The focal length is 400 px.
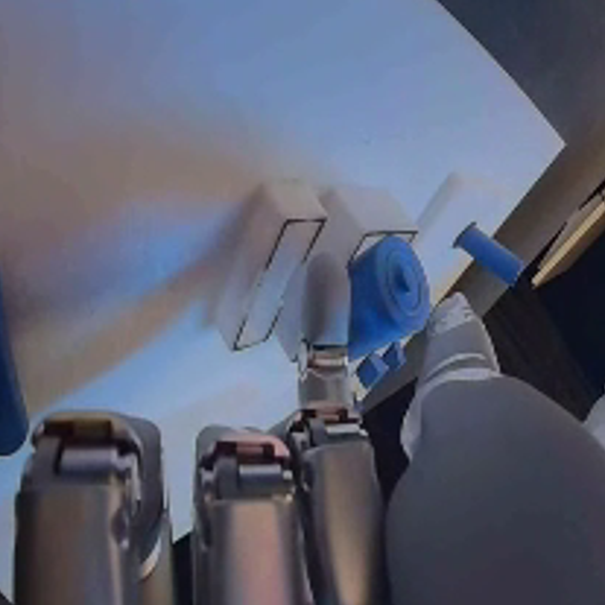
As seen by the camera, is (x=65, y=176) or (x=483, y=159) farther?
(x=483, y=159)

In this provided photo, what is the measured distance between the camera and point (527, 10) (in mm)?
131

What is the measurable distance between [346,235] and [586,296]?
2801mm

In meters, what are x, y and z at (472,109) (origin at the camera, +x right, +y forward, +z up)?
(0.072, 0.159, 0.072)

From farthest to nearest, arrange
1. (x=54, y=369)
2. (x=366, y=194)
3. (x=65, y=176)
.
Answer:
(x=366, y=194), (x=54, y=369), (x=65, y=176)

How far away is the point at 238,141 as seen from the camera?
10.5 centimetres

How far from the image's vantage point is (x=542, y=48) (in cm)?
15.6

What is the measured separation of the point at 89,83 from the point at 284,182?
0.067 metres

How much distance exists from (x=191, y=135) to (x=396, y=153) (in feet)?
0.282

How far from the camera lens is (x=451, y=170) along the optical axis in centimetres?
18.9

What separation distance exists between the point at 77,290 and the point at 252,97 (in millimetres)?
61

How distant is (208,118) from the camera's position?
0.094 meters

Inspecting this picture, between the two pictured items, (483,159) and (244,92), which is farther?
(483,159)

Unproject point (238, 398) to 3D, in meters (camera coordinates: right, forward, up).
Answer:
(-0.036, 0.217, -0.042)

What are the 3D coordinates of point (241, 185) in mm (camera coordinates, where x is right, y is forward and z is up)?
(-18, 116, 28)

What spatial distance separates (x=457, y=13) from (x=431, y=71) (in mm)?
19

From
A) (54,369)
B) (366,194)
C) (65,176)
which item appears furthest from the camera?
(366,194)

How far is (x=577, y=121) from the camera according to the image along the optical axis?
0.256 m

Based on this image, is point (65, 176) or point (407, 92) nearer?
point (65, 176)

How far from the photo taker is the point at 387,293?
137 mm

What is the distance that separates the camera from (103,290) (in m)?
0.107

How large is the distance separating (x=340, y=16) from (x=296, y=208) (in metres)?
0.048

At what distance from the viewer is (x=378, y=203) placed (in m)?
0.155
